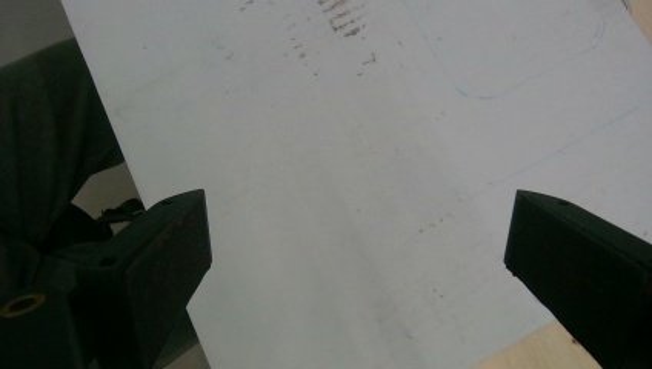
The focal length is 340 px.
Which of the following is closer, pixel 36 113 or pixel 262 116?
pixel 262 116

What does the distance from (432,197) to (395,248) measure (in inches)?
2.20

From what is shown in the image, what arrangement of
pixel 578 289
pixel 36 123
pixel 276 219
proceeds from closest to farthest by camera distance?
pixel 578 289, pixel 276 219, pixel 36 123

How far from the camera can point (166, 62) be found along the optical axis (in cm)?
31.0

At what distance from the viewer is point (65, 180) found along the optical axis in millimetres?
448

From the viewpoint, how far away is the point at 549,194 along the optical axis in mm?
299

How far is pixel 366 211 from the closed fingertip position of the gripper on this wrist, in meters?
0.182

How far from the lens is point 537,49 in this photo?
32.5cm

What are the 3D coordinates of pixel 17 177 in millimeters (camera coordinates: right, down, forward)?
(-385, -8, 415)

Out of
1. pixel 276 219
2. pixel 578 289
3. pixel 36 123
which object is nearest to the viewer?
pixel 578 289

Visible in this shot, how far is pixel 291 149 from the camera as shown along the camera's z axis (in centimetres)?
29.9

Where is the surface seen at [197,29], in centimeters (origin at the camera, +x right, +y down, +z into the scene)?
(-12.2, -14.7, 31.7)

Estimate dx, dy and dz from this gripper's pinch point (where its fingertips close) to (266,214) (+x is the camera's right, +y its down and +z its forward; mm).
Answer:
(-59, 20, 176)

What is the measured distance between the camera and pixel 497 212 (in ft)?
0.966

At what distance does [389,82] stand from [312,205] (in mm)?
136

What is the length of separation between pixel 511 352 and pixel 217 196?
280 millimetres

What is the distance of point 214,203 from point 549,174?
0.301 metres

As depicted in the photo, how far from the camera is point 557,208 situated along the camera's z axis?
0.082m

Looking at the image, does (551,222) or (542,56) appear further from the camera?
(542,56)

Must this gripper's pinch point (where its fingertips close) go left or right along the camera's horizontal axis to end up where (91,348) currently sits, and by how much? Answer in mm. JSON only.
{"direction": "left", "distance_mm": 51}

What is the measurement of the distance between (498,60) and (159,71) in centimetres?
32.3

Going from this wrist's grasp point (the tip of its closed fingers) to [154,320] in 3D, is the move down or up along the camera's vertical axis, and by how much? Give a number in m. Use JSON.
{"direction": "down", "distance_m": 0.021}

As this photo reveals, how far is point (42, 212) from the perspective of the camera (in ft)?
1.428

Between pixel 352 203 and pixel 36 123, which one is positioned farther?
pixel 36 123

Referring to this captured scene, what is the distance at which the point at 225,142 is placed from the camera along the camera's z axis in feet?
0.979

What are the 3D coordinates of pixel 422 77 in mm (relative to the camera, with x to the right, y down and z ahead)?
(91, -101, 315)

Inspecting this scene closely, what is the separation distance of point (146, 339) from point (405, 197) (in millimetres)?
254
